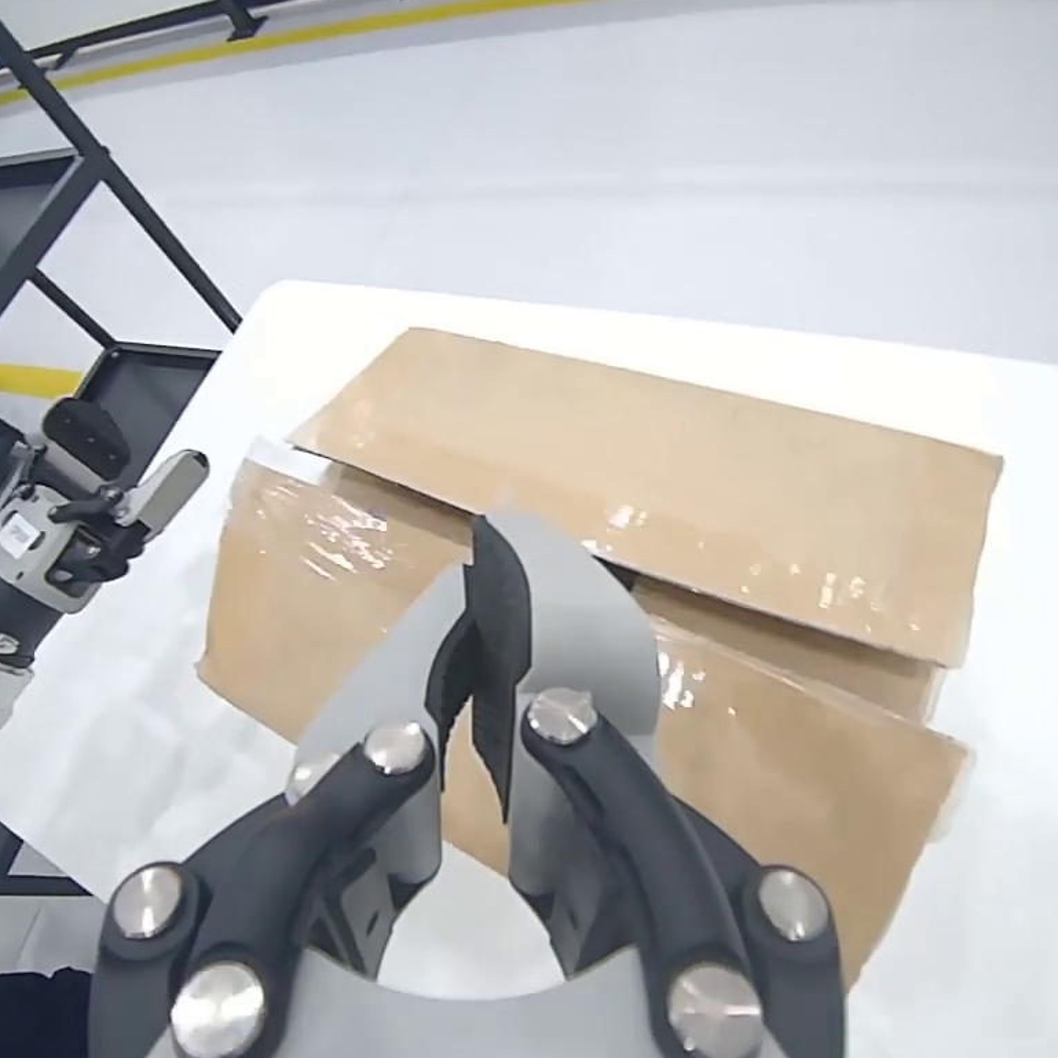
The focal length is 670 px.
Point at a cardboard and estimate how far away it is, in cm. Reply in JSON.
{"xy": [845, 529], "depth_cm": 26.6}
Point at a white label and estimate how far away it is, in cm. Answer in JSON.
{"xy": [19, 538], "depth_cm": 36.1}
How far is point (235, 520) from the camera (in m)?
0.366
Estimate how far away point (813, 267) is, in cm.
127.7
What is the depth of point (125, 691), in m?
0.562
